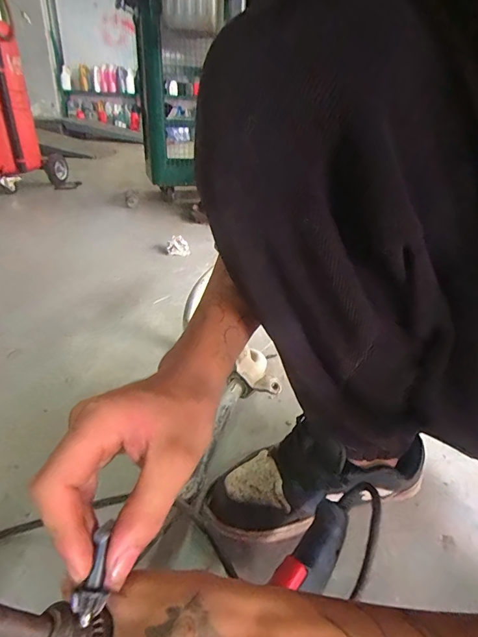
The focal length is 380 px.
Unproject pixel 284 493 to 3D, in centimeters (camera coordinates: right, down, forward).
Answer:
(5.1, 19.3, 41.5)

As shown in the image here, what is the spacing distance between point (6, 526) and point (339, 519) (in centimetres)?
36.4

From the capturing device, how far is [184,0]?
4.061ft

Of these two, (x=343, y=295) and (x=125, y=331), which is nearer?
(x=343, y=295)

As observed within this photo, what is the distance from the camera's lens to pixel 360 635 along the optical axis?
0.517ft

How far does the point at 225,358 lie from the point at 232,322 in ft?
0.105

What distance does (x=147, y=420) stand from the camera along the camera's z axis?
202mm

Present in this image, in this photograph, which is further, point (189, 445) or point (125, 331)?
point (125, 331)

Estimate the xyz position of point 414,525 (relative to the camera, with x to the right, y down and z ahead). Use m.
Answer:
(0.207, 0.244, 0.443)

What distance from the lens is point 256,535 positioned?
0.409 meters

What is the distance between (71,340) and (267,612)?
0.679 m

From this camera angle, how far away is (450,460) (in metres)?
0.528

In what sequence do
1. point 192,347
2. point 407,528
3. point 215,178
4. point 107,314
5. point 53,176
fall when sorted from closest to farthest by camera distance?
point 215,178 → point 192,347 → point 407,528 → point 107,314 → point 53,176

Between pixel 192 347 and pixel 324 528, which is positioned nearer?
pixel 192 347

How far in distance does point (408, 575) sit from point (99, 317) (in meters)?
0.710

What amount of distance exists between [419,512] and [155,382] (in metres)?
0.405

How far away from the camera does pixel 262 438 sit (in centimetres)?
55.1

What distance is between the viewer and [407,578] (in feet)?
1.278

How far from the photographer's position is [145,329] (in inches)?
31.48

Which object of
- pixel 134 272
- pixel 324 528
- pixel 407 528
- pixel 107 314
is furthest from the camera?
pixel 134 272

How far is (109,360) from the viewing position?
0.702m

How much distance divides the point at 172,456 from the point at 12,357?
61.7 centimetres

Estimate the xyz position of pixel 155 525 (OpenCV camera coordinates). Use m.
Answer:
(-0.042, 0.104, 0.189)
